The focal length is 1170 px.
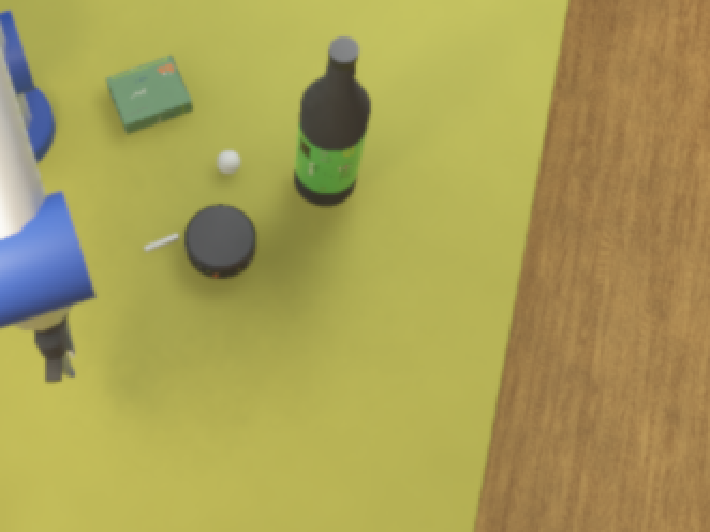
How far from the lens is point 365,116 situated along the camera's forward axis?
4.132 ft

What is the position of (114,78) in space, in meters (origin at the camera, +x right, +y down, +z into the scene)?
(-0.300, -0.236, 1.436)

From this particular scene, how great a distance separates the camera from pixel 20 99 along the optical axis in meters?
1.332

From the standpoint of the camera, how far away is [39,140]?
1.388m

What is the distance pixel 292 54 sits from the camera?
4.926ft

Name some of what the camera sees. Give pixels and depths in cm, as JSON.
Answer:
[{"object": "bottle", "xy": [331, 129], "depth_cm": 124.8}, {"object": "box", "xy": [149, 95], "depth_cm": 143.2}, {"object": "can", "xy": [219, 241], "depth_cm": 136.2}]

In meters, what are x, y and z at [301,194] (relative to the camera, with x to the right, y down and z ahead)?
(-0.065, -0.087, 1.423)

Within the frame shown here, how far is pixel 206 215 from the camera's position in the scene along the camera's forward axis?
4.502 ft

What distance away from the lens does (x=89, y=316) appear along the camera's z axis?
1.351 m

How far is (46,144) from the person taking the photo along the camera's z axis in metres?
1.400

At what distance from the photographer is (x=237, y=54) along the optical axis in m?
1.495

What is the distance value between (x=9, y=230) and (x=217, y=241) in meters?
0.457
